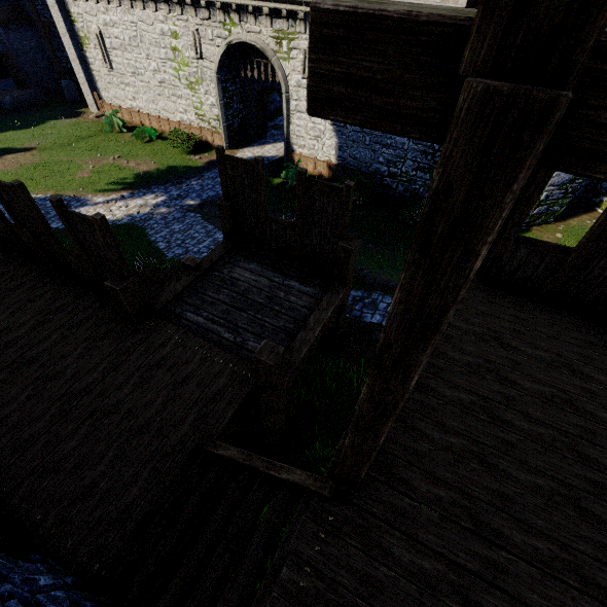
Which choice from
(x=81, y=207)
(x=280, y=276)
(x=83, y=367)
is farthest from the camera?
(x=81, y=207)

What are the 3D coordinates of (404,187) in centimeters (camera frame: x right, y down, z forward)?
(601, -686, 1940)

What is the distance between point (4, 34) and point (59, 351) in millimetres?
35719

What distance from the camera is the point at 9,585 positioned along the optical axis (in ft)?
10.1

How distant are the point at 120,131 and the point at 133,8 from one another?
7.75 m

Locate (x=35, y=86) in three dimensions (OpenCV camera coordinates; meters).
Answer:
(-23.64, -19.10, 29.24)

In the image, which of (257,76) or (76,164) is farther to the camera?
(76,164)

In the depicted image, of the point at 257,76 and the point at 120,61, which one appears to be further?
the point at 120,61

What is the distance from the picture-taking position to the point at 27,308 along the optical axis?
6.48 meters

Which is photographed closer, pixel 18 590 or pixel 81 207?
pixel 18 590

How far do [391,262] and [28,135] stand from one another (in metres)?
27.3

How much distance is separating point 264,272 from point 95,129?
1033 inches

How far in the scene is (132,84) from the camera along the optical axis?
24.2 meters

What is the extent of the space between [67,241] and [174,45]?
575 inches

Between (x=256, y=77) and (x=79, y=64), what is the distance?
1516 centimetres

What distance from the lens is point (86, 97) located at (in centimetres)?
2652

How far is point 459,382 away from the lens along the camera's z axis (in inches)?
172

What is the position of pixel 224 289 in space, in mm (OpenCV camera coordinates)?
(-1695, -298, 7118)

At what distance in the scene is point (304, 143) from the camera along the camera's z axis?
67.6ft

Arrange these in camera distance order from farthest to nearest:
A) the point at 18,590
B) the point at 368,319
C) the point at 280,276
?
the point at 368,319 → the point at 280,276 → the point at 18,590

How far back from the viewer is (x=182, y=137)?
2238cm

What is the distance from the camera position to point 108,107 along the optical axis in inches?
1046

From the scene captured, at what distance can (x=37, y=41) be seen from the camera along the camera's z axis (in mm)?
28221
